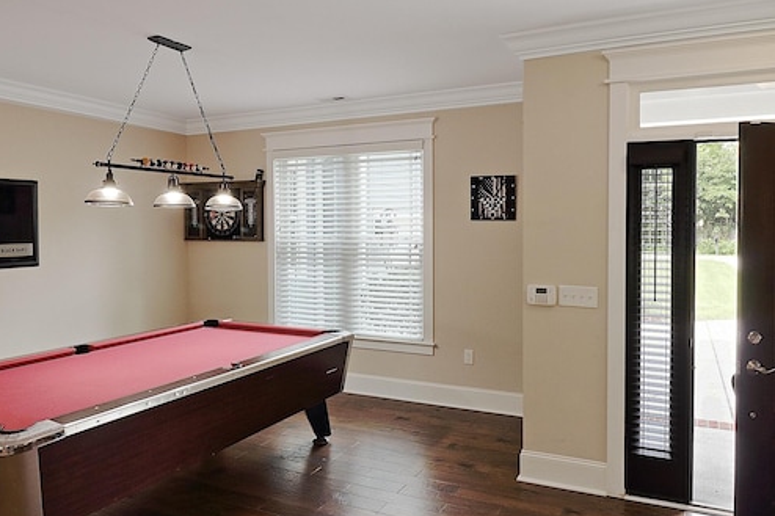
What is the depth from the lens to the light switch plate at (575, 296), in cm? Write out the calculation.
Edge pixels: (558, 295), (598, 297)
Actual size across the view ~ 23.4 cm
Size in pixels = sqrt((598 - 558)**2 + (297 - 295)**2) = 40 px
Focal length ~ 650 px
Distance from the camera = focal length * actual size / size in pixels = 650 * 23.4 / 40 = 380.2 cm
